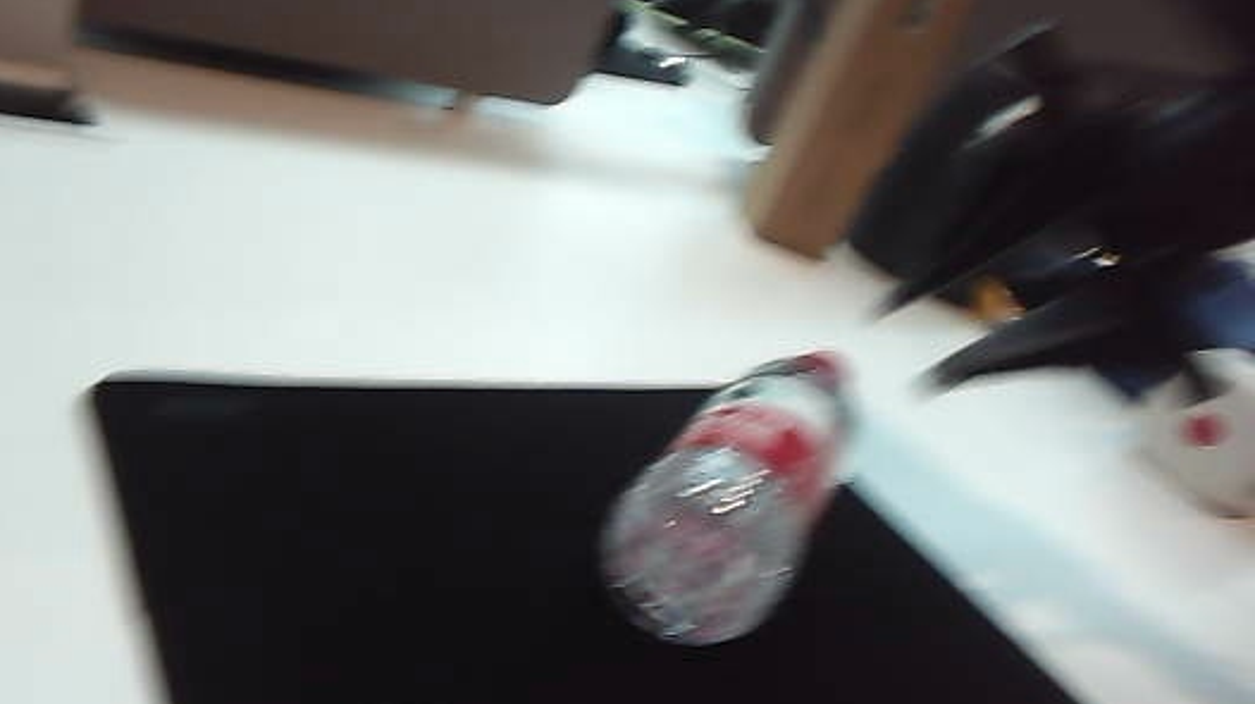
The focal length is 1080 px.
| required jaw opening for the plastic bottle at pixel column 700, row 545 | 6.0 centimeters. |
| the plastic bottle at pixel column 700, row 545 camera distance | 36.9 centimeters. |
